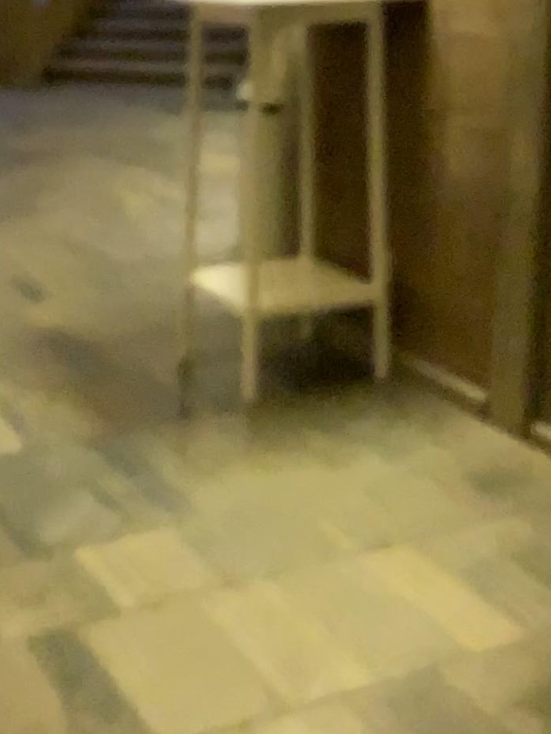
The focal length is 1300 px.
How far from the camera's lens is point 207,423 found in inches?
144

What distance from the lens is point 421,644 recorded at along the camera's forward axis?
260 centimetres

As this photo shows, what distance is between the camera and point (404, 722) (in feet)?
7.72

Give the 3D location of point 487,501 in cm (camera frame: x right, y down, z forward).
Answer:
(51, 32, 322)

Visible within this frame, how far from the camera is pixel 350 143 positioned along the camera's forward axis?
13.7 feet

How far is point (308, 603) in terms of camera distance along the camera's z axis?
274 cm

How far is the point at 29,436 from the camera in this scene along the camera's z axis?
3533 millimetres

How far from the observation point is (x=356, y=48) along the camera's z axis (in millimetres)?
4068

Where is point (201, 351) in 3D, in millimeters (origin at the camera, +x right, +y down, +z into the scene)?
(-239, -48, 4186)

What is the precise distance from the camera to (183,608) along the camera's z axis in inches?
107

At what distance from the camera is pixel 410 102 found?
394cm

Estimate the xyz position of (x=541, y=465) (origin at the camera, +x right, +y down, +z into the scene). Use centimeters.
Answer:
(69, 25, 344)
